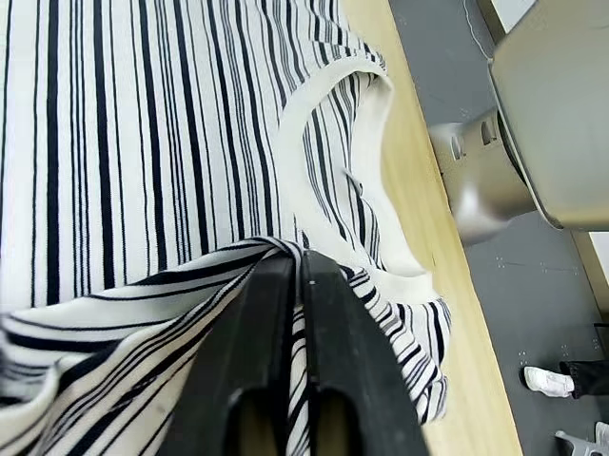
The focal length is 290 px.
How far apart, point to point, are the surface at x=206, y=65 and the surface at x=379, y=70, in millimeters? Approximately 116 millimetres.
How far apart, point to point, are the surface at x=113, y=256 and the surface at x=407, y=121, in millimeters? Approximately 218 millimetres.
How far apart, point to point, are the surface at x=438, y=310 and the surface at x=91, y=74, in millimeters? Approximately 191 millimetres.
Please tell me whether the surface at x=113, y=256 or the surface at x=206, y=65 is farther from the camera. The surface at x=206, y=65.
What is the depth value of the surface at x=379, y=70, in millimeters? Approximately 197 millimetres.
Pick the nearer of the surface at x=383, y=26 and the surface at x=91, y=74. The surface at x=91, y=74.
Find the depth of the surface at x=438, y=310. Give it in millimeters. Approximately 155 millimetres.
